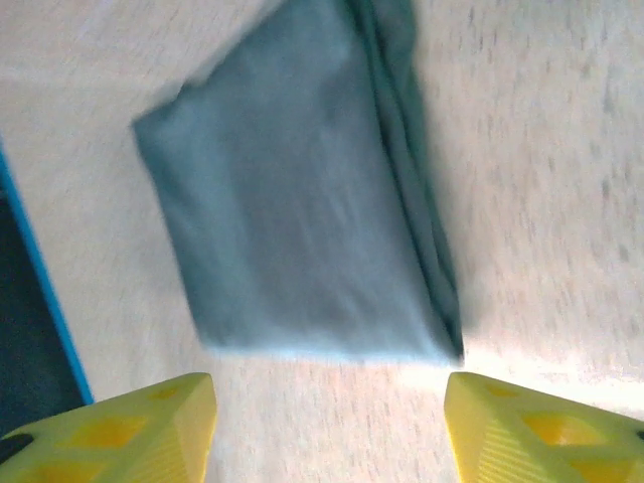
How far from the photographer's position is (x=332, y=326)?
25.1 centimetres

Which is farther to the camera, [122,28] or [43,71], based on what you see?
[43,71]

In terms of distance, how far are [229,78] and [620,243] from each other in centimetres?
22.7

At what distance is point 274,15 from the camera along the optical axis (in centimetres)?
21.1

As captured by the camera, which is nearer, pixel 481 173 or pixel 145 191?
pixel 481 173

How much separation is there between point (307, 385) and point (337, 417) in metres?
0.034

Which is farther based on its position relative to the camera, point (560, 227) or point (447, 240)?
point (447, 240)

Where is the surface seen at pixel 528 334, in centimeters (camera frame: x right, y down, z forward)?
(11.2, 4.9, 21.3)

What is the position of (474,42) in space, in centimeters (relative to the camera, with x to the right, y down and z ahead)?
(7.4, -10.0, 19.2)

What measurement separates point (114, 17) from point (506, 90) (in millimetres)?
342

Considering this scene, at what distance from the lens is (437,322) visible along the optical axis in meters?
0.212

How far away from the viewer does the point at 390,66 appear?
0.678ft

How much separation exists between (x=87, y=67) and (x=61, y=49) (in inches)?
2.00

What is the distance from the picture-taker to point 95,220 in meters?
0.468

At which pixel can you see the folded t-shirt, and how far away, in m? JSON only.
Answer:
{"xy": [302, 221], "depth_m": 0.241}

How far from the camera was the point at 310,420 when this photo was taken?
13.25 inches

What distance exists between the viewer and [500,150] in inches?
7.78

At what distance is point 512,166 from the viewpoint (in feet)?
0.644
